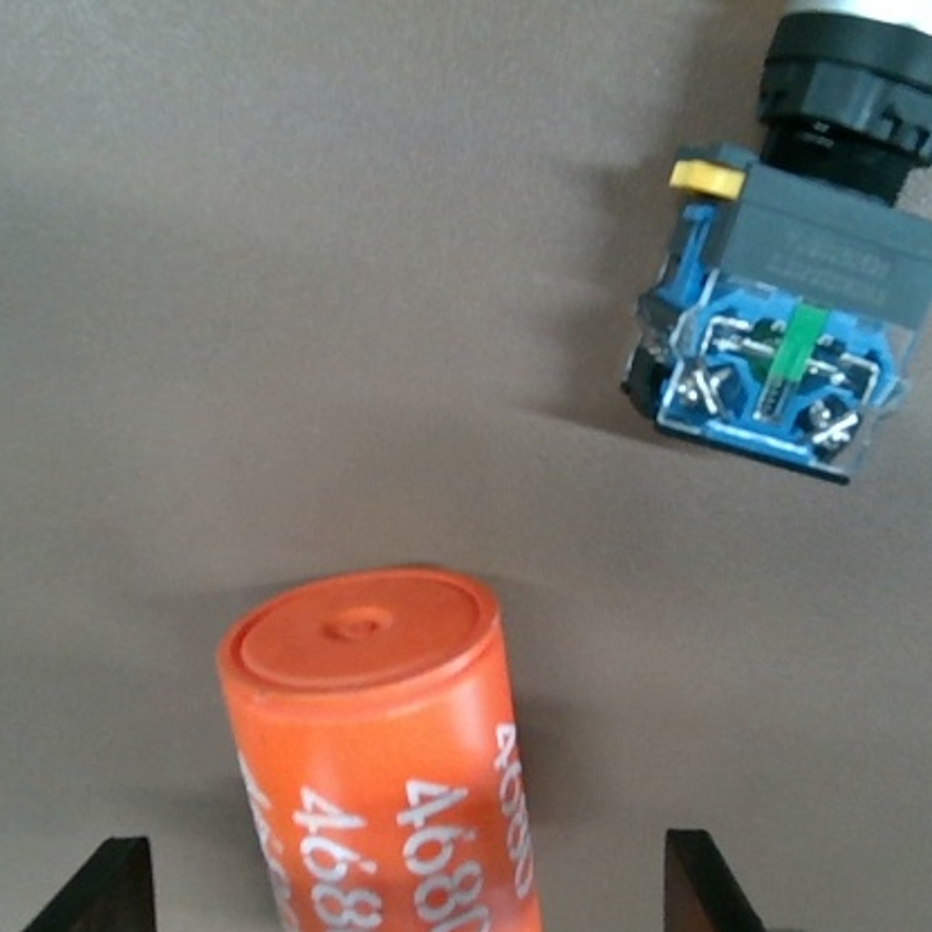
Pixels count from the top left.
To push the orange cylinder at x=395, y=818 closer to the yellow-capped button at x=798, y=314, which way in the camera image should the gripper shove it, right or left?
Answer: right
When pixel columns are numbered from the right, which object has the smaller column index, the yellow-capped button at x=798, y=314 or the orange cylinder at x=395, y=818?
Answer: the yellow-capped button
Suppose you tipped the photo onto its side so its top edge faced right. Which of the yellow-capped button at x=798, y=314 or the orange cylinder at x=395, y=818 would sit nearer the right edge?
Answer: the yellow-capped button
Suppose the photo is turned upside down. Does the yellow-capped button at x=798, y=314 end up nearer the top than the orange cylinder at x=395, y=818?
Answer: no
